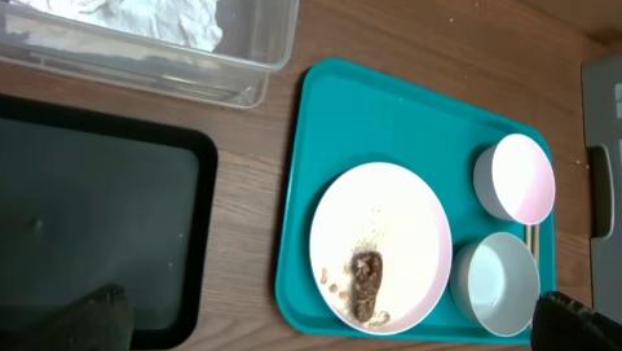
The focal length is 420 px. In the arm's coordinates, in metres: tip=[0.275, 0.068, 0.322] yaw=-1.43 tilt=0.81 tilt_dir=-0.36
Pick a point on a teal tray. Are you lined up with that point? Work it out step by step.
Teal tray: pixel (374, 118)
Where the gripper would land if lowered straight down: (169, 268)
Gap right in the picture ≈ 0.221 m
Gap up in the picture ≈ 0.178 m
Picture right, in the arm's axes = (cos(yaw), sin(yaw)) = (cos(-1.43), sin(-1.43)) = (0.140, -0.990)
Picture up, in the arm's axes = (-sin(yaw), cos(yaw)) = (0.990, 0.140)
Move = gap right * picture right + gap up * picture up = 0.221 * (0.140, -0.990) + 0.178 * (0.990, 0.140) = (0.207, -0.194) m
Target = tip + move = (0.275, 0.068) + (0.207, -0.194) = (0.482, -0.126) m
Distance to move = sqrt(0.207^2 + (-0.194)^2) = 0.284 m
Lined up (within 0.02 m)? 0.284 >= 0.02, so no
